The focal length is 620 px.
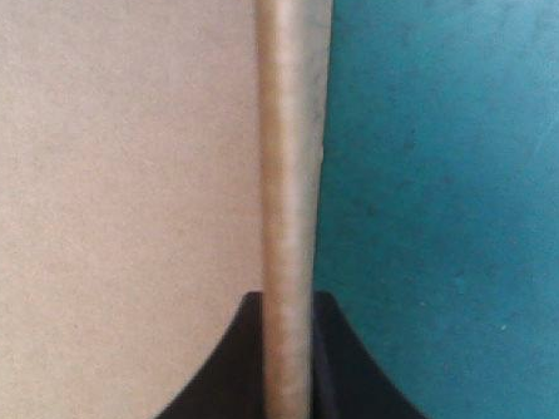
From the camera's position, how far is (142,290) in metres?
0.182

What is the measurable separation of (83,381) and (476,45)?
15.0cm

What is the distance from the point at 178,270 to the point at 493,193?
8.7 centimetres

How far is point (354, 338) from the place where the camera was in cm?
10.0

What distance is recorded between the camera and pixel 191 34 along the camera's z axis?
155 millimetres

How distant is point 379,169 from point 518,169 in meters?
0.033

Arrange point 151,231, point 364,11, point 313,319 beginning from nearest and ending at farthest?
point 313,319, point 364,11, point 151,231

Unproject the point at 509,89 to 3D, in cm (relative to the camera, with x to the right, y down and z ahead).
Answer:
(5.4, -2.8, 14.4)

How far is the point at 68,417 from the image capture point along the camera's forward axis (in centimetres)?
20.1

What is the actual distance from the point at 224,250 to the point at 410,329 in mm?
54

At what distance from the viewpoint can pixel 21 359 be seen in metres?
0.201

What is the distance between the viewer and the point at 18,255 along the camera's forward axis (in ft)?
0.626

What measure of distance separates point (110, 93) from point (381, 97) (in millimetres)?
73

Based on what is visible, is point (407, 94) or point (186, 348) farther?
point (186, 348)

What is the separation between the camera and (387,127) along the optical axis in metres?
0.155

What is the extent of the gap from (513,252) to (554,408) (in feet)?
0.136

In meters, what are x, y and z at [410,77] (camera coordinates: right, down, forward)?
(0.032, -0.032, 0.150)

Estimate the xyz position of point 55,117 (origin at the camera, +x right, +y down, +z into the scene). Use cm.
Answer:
(-6.3, -2.6, 17.4)

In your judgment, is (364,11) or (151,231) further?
(151,231)

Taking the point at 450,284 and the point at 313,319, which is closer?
the point at 313,319

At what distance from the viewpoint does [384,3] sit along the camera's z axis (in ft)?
0.484

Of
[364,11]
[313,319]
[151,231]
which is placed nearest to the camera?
[313,319]

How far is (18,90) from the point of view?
176 millimetres
